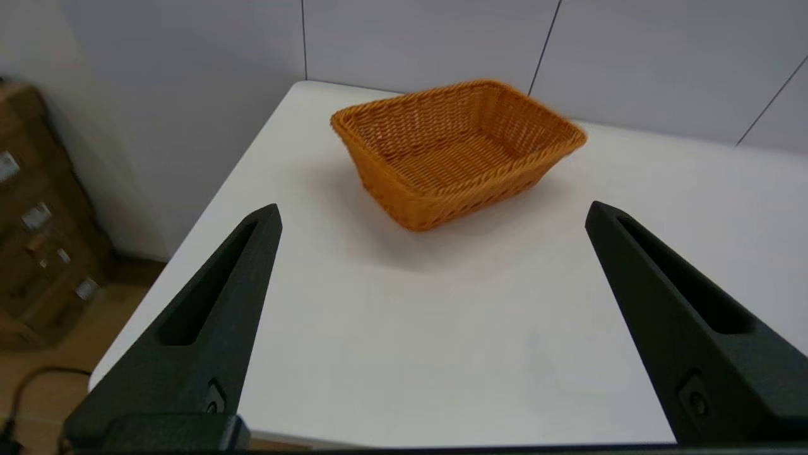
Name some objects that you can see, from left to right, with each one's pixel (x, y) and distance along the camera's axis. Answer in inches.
1. brown cardboard box: [31, 146], 33.1 in
2. brown cardboard box: [36, 203], 34.8 in
3. brown cardboard box: [41, 260], 36.5 in
4. brown cardboard box: [47, 321], 38.7 in
5. brown wicker basket: [432, 158], 23.5 in

